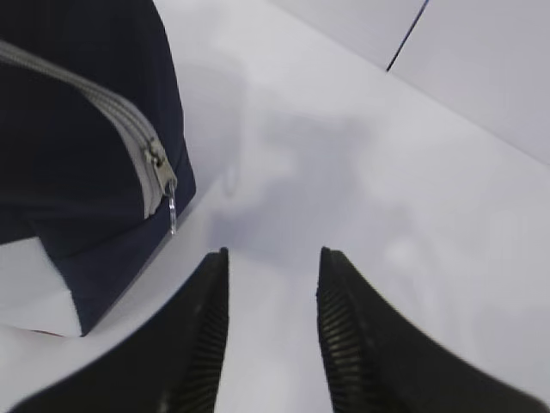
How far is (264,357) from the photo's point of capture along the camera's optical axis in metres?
0.29

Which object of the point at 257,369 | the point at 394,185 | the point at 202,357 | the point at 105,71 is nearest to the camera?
the point at 202,357

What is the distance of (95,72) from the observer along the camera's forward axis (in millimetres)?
152

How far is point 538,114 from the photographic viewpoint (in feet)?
1.38

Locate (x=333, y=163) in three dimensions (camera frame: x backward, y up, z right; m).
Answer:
(-0.395, 0.025, 0.053)

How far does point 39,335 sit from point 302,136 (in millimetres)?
264

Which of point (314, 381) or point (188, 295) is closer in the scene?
point (188, 295)

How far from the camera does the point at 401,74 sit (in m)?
0.47

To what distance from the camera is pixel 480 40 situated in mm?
400

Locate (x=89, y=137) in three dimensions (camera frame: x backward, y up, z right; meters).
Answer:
(-0.154, 0.019, -0.068)

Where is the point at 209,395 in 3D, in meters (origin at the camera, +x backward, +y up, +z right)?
(-0.090, -0.043, -0.014)

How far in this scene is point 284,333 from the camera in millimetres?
307

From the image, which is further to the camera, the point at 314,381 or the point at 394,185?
the point at 394,185

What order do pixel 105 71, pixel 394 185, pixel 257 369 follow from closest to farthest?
pixel 105 71 → pixel 257 369 → pixel 394 185

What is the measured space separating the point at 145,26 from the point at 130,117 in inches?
1.42

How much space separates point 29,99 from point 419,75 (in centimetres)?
41.1

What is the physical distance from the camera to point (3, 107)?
0.13m

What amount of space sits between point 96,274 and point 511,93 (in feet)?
1.33

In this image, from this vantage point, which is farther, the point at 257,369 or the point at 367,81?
the point at 367,81

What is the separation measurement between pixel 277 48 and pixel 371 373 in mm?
432

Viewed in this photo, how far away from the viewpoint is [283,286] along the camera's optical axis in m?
0.33

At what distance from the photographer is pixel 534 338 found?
344 millimetres
